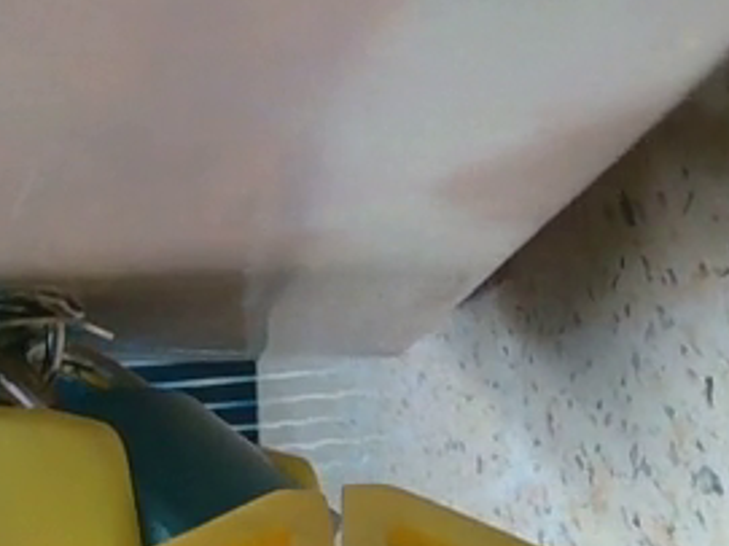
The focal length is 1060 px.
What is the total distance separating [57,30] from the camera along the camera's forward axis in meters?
0.076

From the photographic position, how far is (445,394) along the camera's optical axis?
25.9 cm

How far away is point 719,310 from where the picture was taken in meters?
0.132

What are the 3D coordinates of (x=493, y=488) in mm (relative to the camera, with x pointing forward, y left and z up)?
(227, -27, -44)

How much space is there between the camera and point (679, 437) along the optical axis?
145 millimetres

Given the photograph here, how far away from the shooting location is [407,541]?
8.3cm

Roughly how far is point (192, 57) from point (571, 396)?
115 millimetres

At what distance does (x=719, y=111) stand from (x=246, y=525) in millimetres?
77

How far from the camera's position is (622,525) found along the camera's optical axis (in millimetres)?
165

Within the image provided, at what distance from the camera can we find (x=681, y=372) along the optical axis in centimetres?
14.2

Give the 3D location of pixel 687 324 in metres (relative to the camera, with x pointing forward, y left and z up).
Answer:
(0.140, -0.042, -0.006)

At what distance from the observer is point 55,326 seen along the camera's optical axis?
0.517 feet

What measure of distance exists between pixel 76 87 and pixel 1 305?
0.073 metres

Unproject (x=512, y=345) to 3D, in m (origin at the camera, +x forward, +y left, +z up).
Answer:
(0.207, -0.028, -0.014)

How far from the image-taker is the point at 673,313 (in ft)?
0.469
